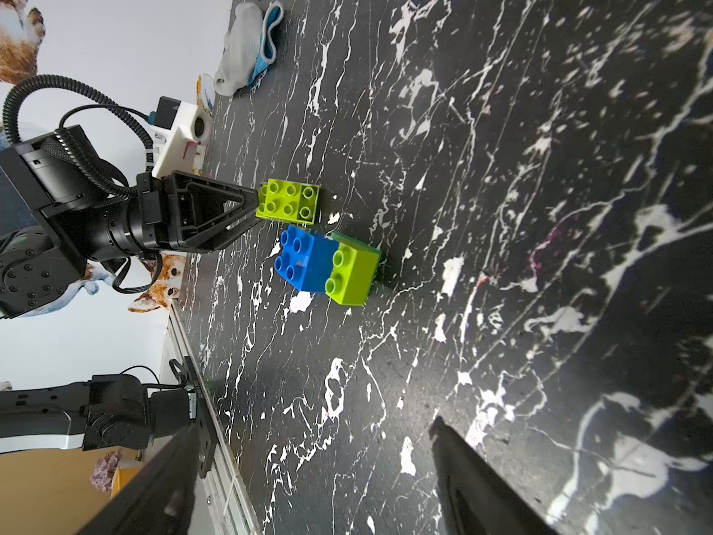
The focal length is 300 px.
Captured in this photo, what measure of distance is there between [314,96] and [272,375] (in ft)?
0.862

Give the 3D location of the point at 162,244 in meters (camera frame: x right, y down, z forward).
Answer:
(-0.175, -0.019, 0.249)

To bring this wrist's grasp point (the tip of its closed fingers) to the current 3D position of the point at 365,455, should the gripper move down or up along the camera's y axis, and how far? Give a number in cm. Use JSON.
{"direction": "down", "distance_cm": 6.3}

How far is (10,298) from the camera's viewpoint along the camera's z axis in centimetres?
22.8

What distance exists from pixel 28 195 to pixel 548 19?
1.224 feet

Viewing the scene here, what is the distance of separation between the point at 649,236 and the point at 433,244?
8.4 cm

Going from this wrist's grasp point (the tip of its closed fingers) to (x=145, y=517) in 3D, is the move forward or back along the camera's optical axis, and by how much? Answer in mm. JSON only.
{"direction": "back", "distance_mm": 33}

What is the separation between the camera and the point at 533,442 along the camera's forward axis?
135mm

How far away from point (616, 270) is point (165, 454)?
160mm

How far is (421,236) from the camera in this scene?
0.611 feet

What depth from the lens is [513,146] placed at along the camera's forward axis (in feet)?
0.511

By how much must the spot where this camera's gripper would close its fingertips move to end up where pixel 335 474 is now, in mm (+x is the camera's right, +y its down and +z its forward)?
(-4, 88, 122)

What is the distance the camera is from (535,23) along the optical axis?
155 millimetres

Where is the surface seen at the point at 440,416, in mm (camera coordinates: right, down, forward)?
(43, 73, 165)

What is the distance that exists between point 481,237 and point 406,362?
0.078m

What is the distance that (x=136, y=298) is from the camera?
0.621 meters

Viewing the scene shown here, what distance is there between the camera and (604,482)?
4.70 inches

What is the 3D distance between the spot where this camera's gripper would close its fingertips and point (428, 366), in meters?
0.094

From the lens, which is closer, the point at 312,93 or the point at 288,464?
the point at 288,464

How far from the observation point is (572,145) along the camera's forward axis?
0.139 m

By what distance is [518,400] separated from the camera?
141mm

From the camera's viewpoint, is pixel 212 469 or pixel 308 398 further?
pixel 212 469

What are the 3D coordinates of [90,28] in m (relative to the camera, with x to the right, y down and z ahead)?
(-0.467, -0.392, 0.472)

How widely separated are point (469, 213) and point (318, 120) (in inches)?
7.18

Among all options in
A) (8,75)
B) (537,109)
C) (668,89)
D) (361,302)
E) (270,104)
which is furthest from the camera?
(8,75)

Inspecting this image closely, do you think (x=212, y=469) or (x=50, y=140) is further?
(x=212, y=469)

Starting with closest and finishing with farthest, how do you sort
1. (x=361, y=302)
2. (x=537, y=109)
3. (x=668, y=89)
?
(x=668, y=89), (x=537, y=109), (x=361, y=302)
